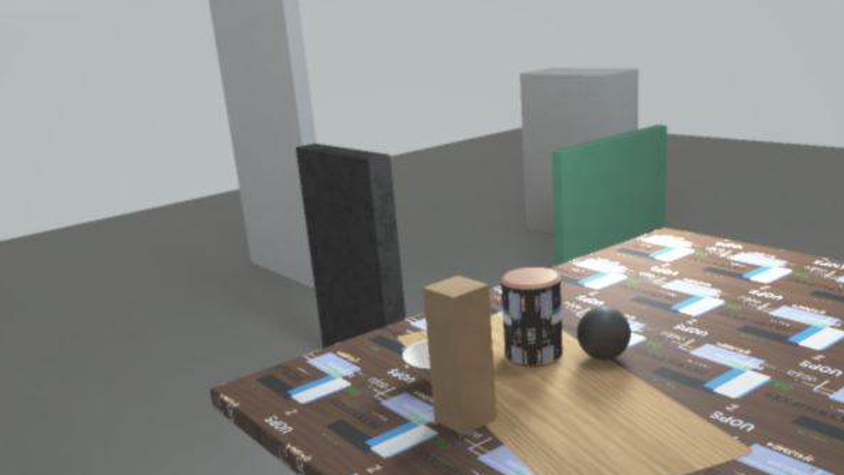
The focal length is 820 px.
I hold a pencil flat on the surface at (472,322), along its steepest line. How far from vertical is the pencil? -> 0°
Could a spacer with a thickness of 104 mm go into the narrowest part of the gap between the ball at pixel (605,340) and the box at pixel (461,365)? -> yes
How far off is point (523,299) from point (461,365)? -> 177 mm
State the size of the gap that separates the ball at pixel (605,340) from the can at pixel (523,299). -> 18 mm
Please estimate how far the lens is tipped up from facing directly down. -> 74°
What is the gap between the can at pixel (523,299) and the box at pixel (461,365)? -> 117 mm
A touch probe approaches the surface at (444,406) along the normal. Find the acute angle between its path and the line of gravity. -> 90°
